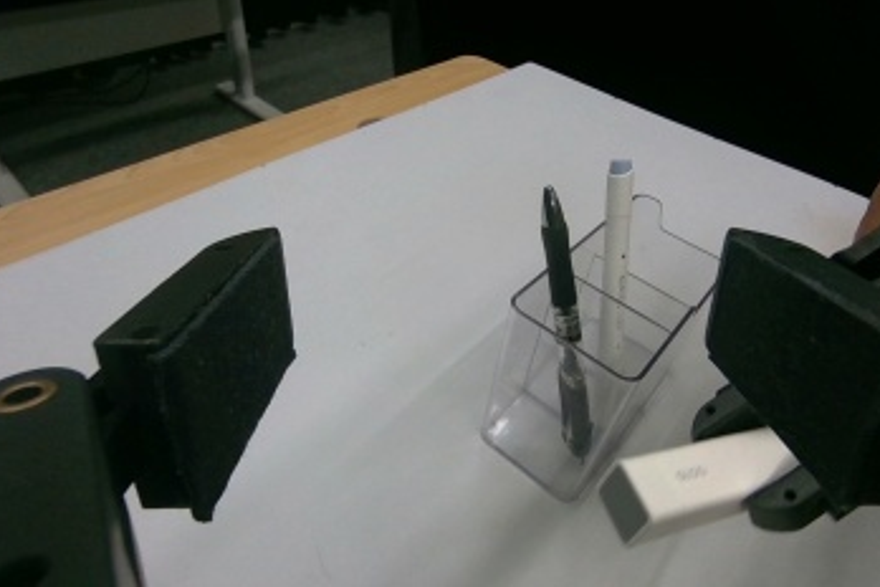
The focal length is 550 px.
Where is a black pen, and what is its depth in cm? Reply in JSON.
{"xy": [562, 304], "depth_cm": 24.9}
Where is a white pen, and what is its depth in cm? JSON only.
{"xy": [615, 251], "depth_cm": 27.9}
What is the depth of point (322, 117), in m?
0.585
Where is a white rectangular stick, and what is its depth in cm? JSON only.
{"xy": [691, 479], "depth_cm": 16.1}
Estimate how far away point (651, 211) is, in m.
0.308
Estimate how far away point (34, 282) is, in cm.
34.9
